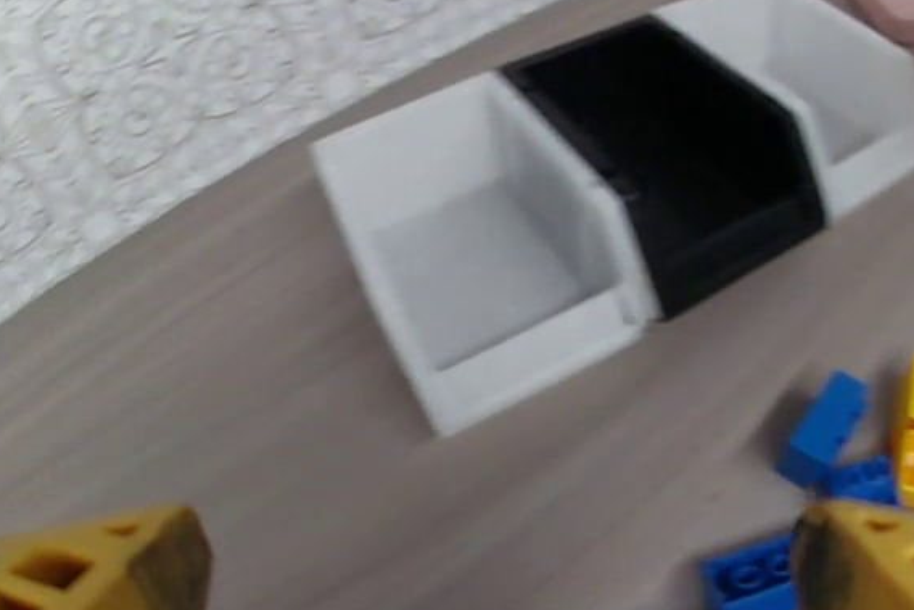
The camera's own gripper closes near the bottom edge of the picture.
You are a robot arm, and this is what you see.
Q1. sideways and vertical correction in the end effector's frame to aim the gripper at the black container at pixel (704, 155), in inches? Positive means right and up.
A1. [+5.6, -2.7]

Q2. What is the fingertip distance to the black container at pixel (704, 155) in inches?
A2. 14.9

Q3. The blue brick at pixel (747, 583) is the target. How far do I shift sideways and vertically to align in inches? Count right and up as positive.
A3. [+4.2, -6.0]

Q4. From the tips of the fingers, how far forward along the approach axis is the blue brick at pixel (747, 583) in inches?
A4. 3.2

